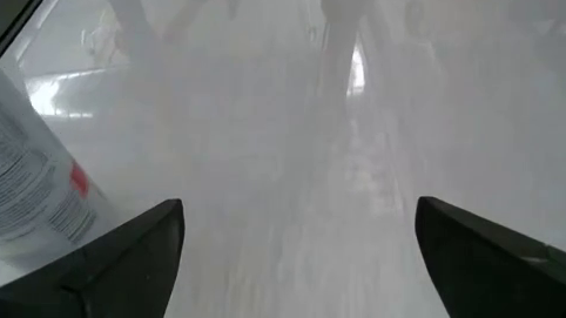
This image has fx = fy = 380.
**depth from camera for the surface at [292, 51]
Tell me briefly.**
Maybe 30.2 centimeters.

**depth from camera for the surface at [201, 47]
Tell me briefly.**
Maybe 31.6 centimeters.

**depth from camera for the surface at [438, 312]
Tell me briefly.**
Maybe 17.4 centimeters.

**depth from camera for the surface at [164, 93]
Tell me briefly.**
Maybe 28.3 centimeters.

